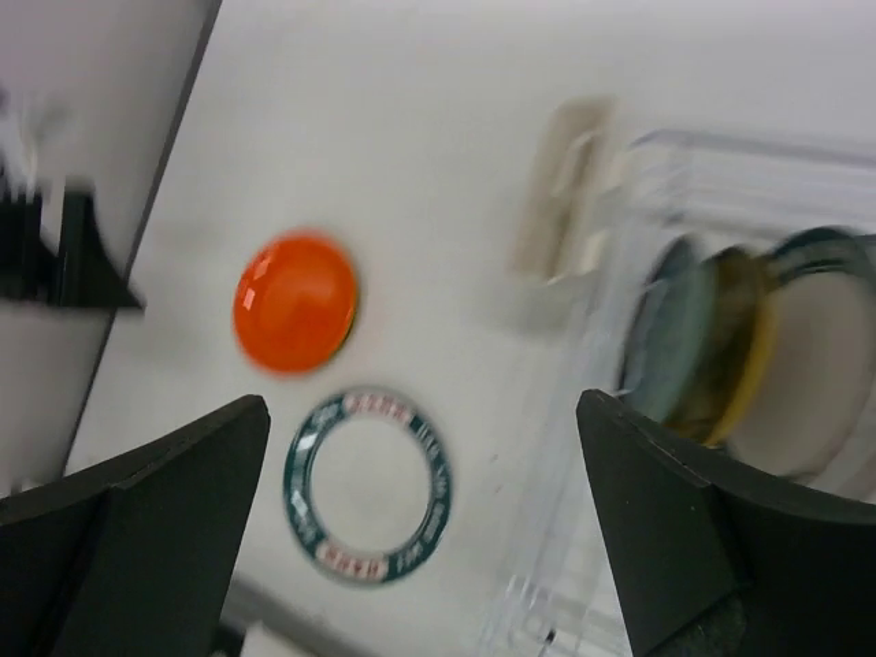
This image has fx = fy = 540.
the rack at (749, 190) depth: 42.7 cm.
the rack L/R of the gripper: Right.
